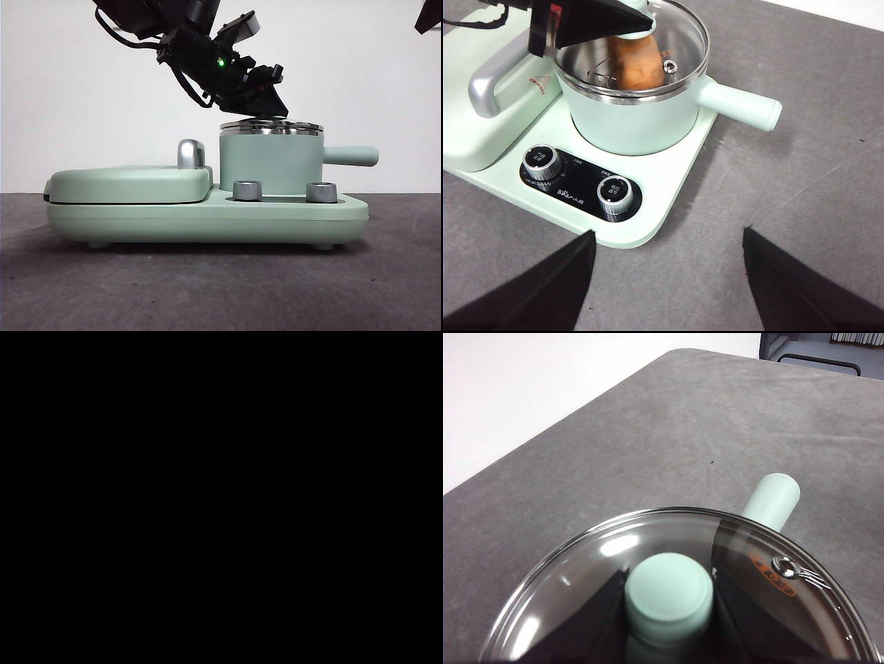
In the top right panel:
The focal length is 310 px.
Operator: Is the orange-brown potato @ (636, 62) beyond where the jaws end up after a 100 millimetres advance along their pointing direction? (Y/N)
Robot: Y.
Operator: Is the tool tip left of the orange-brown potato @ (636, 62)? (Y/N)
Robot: N.
